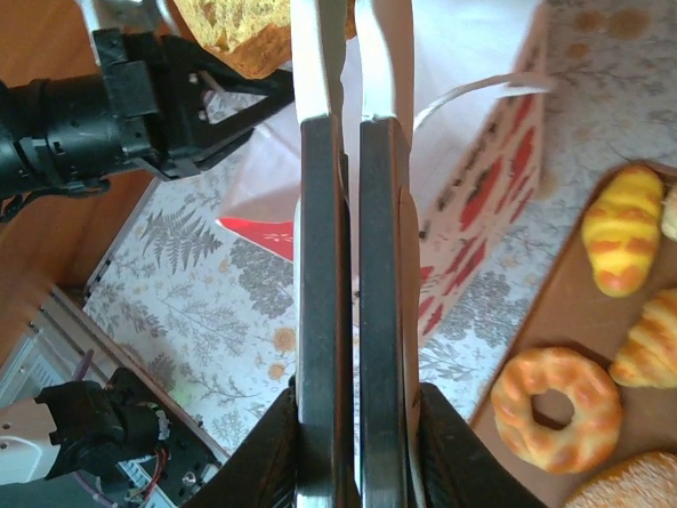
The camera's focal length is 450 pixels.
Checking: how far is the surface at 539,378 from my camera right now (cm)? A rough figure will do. 39 cm
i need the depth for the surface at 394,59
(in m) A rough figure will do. 0.09 m
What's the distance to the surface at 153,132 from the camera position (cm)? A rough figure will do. 24 cm
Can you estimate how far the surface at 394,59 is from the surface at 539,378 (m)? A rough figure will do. 0.37 m
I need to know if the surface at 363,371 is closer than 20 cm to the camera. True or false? true
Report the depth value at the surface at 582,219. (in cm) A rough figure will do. 43 cm
